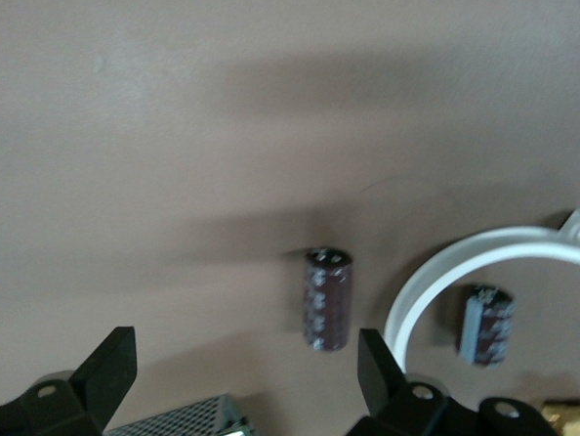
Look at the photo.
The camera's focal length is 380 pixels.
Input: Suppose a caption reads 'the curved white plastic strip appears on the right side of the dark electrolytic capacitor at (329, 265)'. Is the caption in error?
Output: no
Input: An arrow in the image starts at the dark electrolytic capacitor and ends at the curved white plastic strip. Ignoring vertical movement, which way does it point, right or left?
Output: right
